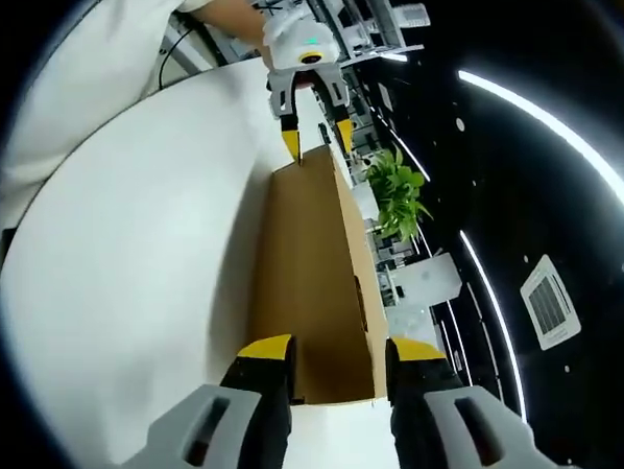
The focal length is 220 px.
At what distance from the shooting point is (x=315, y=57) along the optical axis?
18.6 cm

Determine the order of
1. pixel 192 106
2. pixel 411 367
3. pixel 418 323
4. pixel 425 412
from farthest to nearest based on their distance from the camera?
pixel 418 323 > pixel 192 106 > pixel 411 367 > pixel 425 412

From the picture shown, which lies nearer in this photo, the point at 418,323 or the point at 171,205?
the point at 171,205

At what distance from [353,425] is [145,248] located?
1.236 feet

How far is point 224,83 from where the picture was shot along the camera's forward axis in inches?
9.68

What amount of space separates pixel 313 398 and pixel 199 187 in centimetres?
17.7

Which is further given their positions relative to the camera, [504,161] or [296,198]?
[504,161]

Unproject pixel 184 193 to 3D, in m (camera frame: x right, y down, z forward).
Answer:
(-0.100, -0.032, 0.149)

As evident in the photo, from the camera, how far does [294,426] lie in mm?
150

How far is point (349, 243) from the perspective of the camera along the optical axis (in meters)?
0.159

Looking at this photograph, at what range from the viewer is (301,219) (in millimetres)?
205

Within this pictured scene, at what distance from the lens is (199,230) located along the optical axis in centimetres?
15.5

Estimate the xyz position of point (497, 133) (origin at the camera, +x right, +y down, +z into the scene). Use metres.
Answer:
(2.191, -1.268, 1.722)

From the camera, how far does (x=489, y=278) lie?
2808 millimetres

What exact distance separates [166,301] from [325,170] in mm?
202

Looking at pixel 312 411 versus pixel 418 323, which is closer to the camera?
pixel 312 411

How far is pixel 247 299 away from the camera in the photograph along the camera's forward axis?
0.595ft

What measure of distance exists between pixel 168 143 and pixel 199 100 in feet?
0.291

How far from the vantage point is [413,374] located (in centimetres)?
6.6

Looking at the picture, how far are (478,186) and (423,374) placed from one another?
3.666m

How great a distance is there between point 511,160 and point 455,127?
130.4 centimetres

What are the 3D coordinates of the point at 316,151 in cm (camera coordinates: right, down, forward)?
(0.5, -11.2, 28.3)

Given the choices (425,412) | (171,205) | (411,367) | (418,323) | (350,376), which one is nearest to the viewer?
(425,412)
